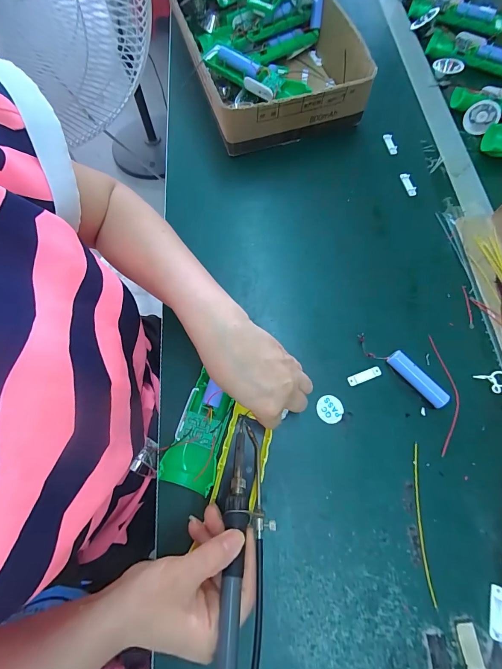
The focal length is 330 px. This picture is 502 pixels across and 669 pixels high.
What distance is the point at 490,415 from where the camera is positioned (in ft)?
1.183

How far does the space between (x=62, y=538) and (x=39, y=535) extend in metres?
0.019

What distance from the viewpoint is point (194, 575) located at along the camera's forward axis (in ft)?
0.839

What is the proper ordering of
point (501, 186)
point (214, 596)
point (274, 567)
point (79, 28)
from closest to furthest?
point (214, 596), point (274, 567), point (79, 28), point (501, 186)

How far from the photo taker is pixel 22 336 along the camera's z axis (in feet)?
0.622

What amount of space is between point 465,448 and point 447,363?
0.086 meters

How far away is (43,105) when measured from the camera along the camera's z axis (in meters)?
0.214

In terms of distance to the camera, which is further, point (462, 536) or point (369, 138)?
point (369, 138)

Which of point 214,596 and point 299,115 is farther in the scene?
point 299,115

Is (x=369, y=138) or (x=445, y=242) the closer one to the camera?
(x=445, y=242)

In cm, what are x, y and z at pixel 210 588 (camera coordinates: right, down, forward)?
(-3.1, 18.5, 27.3)

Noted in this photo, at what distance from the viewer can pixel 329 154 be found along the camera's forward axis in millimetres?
455

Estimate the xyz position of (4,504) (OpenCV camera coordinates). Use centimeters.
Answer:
(-13.5, 8.9, 18.9)

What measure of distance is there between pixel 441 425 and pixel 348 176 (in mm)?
335

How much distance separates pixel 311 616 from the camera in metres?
0.317

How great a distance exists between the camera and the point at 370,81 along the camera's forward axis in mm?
398

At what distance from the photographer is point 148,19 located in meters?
0.346

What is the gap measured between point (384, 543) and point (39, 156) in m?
0.440

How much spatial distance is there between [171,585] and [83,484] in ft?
0.312

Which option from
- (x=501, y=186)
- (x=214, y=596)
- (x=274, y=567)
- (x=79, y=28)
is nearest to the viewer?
(x=214, y=596)

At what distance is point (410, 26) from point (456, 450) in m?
0.737

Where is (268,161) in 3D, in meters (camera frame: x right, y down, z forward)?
(0.025, -0.264, 0.453)

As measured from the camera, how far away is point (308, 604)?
320 mm
